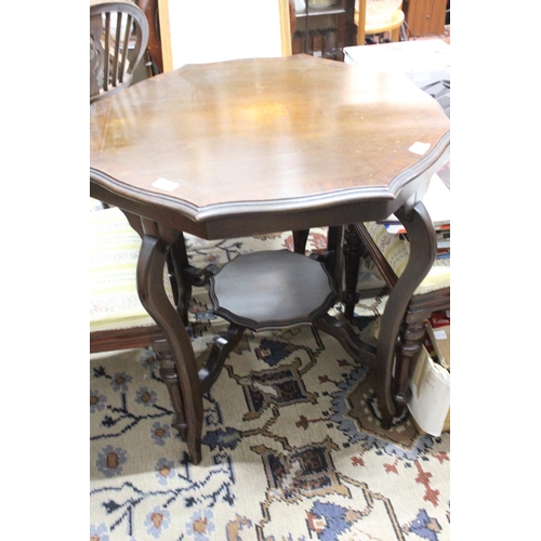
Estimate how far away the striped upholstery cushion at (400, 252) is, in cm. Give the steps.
Edges: (369, 262), (450, 262)
Real size ≈ 16.8 cm
Size in pixels = 450 - 369 = 81 px
Focal length ≈ 510 px
Depth = focal length × real size / size in pixels = 510 × 16.8 / 81 = 105.8 cm
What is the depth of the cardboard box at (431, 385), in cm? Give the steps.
Edges: (423, 345), (438, 436)
Real size ≈ 20.5 cm
Size in pixels = √((438 - 423)² + (436 - 345)²) = 92 px
Depth = focal length × real size / size in pixels = 510 × 20.5 / 92 = 113.6 cm
